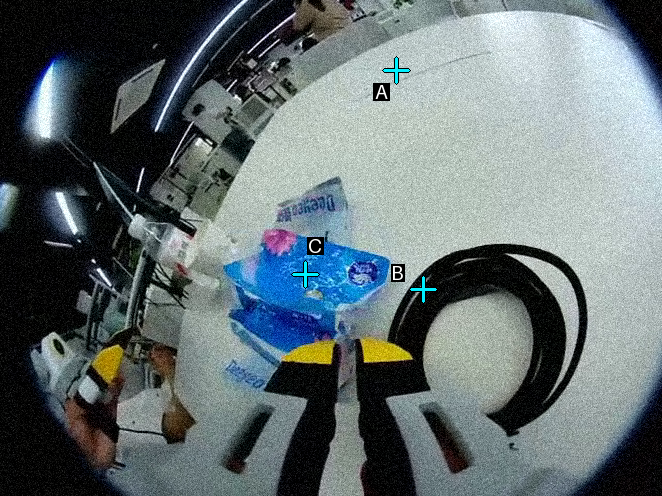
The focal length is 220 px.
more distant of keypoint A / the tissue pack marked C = keypoint A
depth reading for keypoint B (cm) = 12.4
